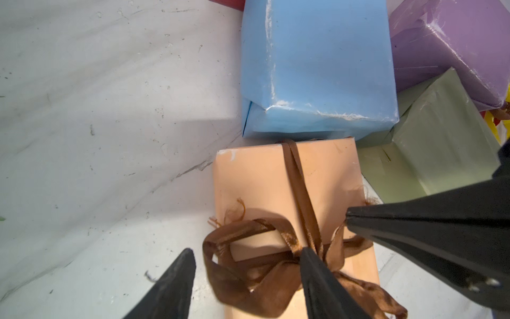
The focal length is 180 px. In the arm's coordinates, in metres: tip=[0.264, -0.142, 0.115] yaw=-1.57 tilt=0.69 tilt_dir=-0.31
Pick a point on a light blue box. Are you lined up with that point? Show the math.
Light blue box: at (317, 69)
Going straight down, the gripper lands at: (240, 243)
Gap right in the image ~ 0.058 m
Gap up in the image ~ 0.123 m
Image right, in the arm's axes = (cos(yaw), sin(yaw)) = (cos(-1.57), sin(-1.57)) = (0.001, -1.000)
Image up, in the arm's axes = (-sin(yaw), cos(yaw)) = (1.000, 0.001)
Move = gap right * image right + gap up * image up = 0.058 * (0.001, -1.000) + 0.123 * (1.000, 0.001) = (0.123, -0.058) m
Target = tip + move = (0.264, -0.142) + (0.123, -0.058) = (0.387, -0.200) m
Length of the move = sqrt(0.123**2 + (-0.058)**2) = 0.136 m
Lined up (within 0.02 m)? 0.136 >= 0.02, so no
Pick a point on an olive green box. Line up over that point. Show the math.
Olive green box: at (441, 138)
Going straight down, the gripper lands at: (240, 243)
Gap right in the image ~ 0.215 m
Gap up in the image ~ 0.084 m
Image right, in the arm's axes = (cos(yaw), sin(yaw)) = (cos(-1.57), sin(-1.57)) = (0.001, -1.000)
Image up, in the arm's axes = (-sin(yaw), cos(yaw)) = (1.000, 0.001)
Move = gap right * image right + gap up * image up = 0.215 * (0.001, -1.000) + 0.084 * (1.000, 0.001) = (0.084, -0.215) m
Target = tip + move = (0.264, -0.142) + (0.084, -0.215) = (0.348, -0.357) m
Length of the move = sqrt(0.084**2 + (-0.215)**2) = 0.231 m
Lined up before moving (within 0.02 m)? 0.231 >= 0.02, so no
